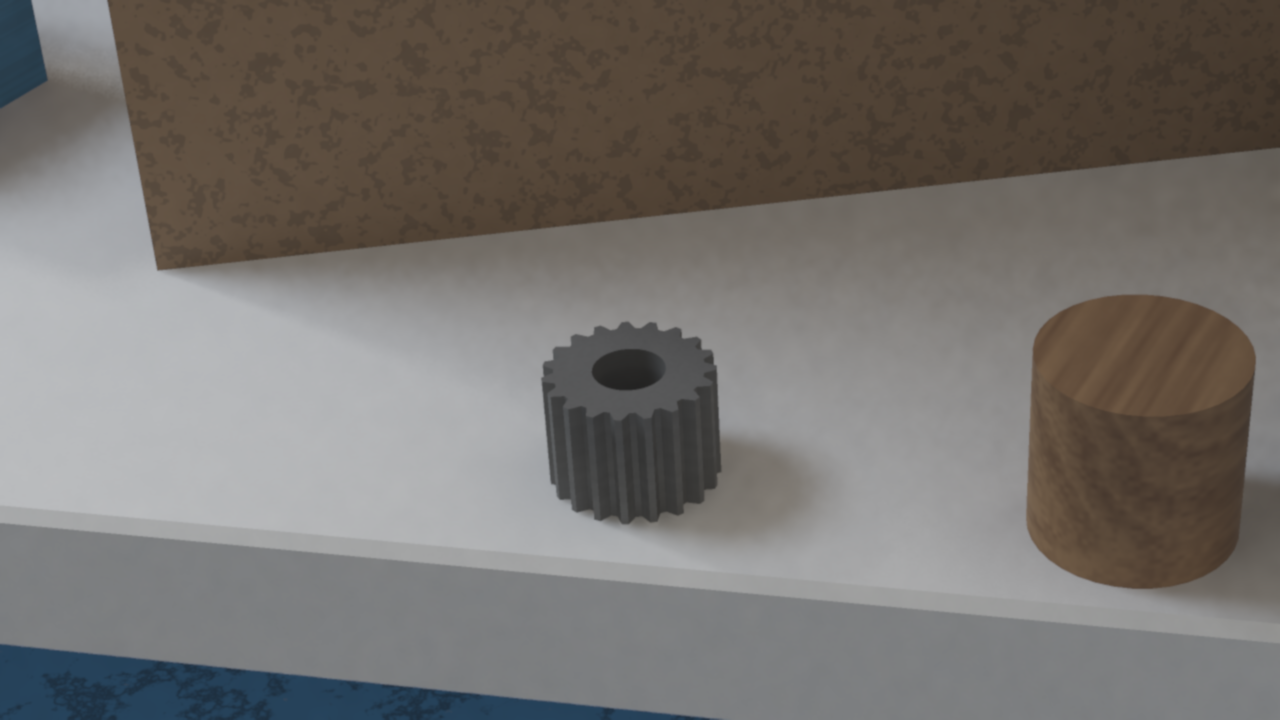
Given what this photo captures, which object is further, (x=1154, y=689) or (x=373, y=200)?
(x=373, y=200)

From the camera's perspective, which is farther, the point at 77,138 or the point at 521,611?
the point at 77,138

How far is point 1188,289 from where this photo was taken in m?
0.449

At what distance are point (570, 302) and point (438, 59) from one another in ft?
0.161

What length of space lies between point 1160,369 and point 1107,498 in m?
0.020

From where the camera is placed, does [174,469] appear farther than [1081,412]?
Yes

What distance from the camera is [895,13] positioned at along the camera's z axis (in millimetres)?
462

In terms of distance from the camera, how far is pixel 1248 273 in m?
0.452

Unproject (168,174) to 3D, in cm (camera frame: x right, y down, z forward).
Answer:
(-8.5, -3.3, 46.2)

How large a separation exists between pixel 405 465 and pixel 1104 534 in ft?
0.375

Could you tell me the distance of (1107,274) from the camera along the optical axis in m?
0.454

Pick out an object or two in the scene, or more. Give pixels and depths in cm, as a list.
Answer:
- cylinder (1138,439): 36.7 cm

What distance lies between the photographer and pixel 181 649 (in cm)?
42.1

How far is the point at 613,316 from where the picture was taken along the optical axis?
0.452 m

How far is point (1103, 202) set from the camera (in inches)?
18.71

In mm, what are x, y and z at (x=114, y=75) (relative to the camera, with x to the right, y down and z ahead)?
(-111, -60, 539)

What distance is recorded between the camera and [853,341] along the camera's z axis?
0.441 metres

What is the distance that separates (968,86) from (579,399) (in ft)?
0.389
